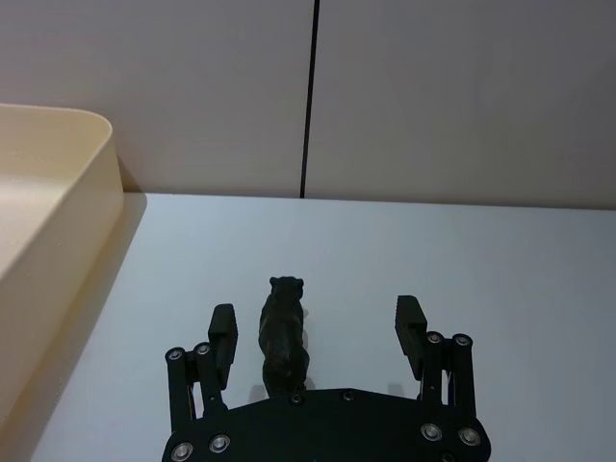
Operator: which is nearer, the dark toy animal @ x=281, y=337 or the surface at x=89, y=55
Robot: the dark toy animal @ x=281, y=337
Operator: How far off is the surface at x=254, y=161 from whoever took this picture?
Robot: 37.6cm
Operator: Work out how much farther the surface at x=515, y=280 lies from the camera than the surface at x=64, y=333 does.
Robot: 8.4cm
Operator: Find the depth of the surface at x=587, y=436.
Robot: 24.8cm
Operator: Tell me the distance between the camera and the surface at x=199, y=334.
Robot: 27.2cm
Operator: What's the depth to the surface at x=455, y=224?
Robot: 38.7cm
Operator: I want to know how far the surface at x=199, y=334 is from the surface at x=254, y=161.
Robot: 17.9cm
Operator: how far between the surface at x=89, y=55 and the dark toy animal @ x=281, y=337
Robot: 27.5cm
